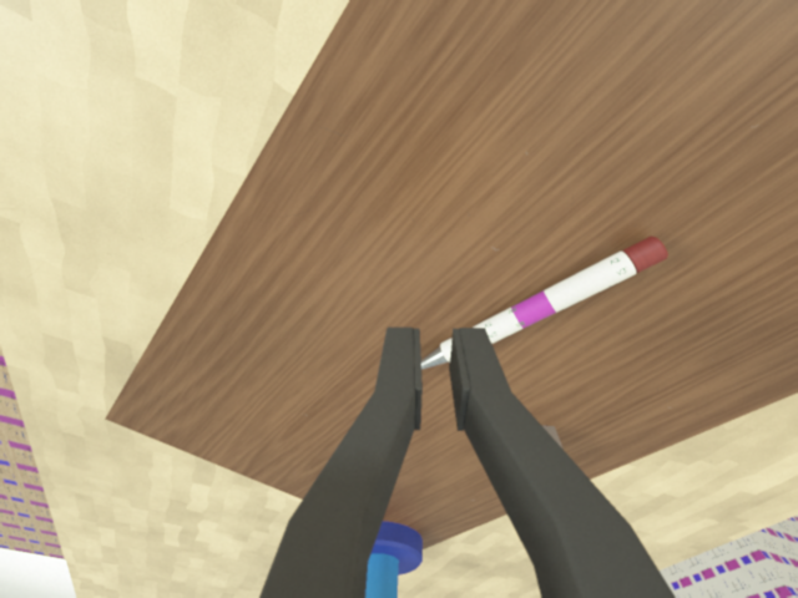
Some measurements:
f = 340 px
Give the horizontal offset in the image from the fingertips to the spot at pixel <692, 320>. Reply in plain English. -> Laterally, the spot at pixel <692, 320> lies away from the gripper tips by 0.154m right.
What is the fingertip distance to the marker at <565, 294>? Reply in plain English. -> The straight-line distance between the gripper tips and the marker at <565, 294> is 0.092m.
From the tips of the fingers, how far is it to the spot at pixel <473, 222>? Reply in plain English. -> From the end effector fingertips to the spot at pixel <473, 222> it is 0.076m.
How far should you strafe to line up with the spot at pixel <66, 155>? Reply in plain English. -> Relative to the jaws, the side-to-side position of the spot at pixel <66, 155> is 0.165m left.
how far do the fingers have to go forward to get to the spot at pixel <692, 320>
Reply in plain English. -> Ignoring sideways offset, the spot at pixel <692, 320> is ahead of the fingertips along the tool axis by 0.068m.
